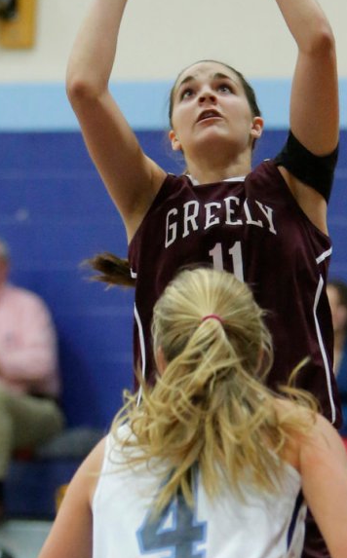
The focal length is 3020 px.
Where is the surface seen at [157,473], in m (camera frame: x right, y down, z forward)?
(-0.03, 0.35, 5.43)

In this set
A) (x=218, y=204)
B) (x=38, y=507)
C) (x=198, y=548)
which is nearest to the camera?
(x=198, y=548)

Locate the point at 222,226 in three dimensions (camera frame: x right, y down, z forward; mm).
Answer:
(113, -121, 6956)

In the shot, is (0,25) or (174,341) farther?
(0,25)

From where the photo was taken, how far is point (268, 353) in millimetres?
6259

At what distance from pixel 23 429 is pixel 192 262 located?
31.8 feet

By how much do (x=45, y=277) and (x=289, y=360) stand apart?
11.5 metres

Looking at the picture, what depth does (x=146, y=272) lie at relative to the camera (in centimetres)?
715

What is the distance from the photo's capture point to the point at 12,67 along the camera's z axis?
18318 millimetres

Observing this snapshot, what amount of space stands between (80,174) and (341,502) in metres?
13.1

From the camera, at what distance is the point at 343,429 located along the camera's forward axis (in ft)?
53.5

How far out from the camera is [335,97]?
23.0 ft

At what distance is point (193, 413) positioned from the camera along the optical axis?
5453mm

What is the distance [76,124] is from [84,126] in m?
10.9

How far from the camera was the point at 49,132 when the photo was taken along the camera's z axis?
18267mm

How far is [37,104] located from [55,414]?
7.45 feet

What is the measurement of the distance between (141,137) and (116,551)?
40.9 ft

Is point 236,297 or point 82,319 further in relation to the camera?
point 82,319

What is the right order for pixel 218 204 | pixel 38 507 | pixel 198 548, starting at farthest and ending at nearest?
pixel 38 507, pixel 218 204, pixel 198 548

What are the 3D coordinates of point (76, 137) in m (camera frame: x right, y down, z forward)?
(-0.58, -0.85, 18.11)

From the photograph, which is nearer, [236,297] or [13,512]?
[236,297]

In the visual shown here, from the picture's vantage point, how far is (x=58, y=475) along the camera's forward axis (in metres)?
16.4

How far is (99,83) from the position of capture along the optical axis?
6.82 m
